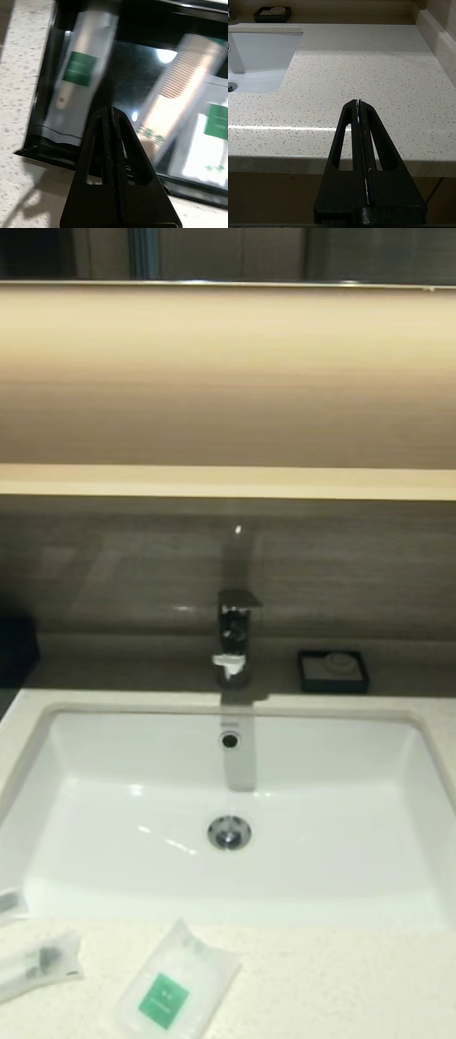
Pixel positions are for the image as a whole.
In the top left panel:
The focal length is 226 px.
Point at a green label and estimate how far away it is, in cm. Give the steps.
Location: (224, 137)
Opposite edges: (219, 138), (227, 107)
Apparent size = sqrt((227 - 219)**2 + (138 - 107)**2) = 32 px
Real size ~ 2.8 cm
Depth = focal length * real size / apparent size = 226 * 2.8 / 32 = 19.8 cm
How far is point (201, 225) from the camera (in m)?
0.218
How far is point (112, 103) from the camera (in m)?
0.217
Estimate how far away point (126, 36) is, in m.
0.210
